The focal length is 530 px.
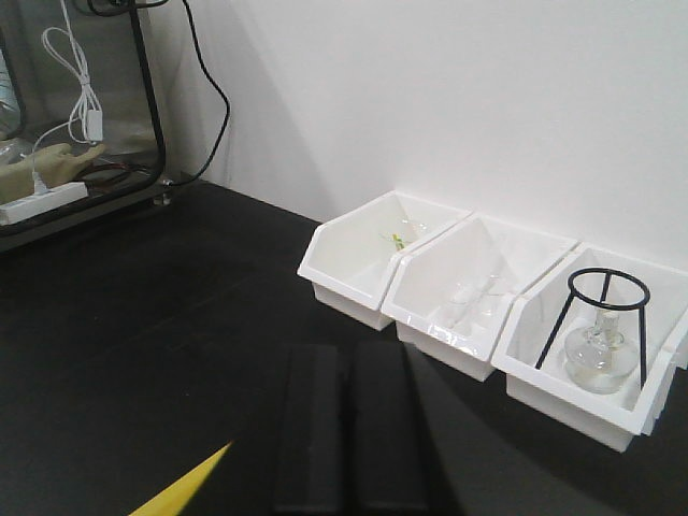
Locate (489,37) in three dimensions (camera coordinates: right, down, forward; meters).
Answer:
(0.190, -0.266, 0.693)

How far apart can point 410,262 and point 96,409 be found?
419 millimetres

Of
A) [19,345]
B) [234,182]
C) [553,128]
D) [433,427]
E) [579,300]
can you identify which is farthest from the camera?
[234,182]

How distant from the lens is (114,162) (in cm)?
110.4

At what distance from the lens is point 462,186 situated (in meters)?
0.806

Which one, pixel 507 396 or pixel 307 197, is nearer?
pixel 507 396

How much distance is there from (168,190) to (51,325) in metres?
0.448

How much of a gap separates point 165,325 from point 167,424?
20.0cm

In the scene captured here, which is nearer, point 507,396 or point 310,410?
point 310,410

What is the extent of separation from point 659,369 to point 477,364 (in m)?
0.188

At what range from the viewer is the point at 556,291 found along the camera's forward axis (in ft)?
2.063

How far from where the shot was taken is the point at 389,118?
0.853 meters

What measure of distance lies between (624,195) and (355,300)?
1.173 feet

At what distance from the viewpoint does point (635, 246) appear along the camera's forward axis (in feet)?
2.182

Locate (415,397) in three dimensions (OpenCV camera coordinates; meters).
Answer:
(0.013, 0.027, 0.093)

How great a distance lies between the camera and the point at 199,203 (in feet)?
3.887

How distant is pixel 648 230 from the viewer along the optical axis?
64.7cm

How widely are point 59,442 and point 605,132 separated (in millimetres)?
721

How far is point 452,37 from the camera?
728 mm

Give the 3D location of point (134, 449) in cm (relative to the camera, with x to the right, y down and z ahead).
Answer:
(-22.3, 22.4, 57.5)

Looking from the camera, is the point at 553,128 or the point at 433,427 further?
the point at 553,128

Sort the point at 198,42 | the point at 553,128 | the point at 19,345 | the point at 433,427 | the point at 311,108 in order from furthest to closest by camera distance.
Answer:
the point at 198,42 > the point at 311,108 > the point at 19,345 > the point at 553,128 > the point at 433,427

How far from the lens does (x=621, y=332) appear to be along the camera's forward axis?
1.925 ft
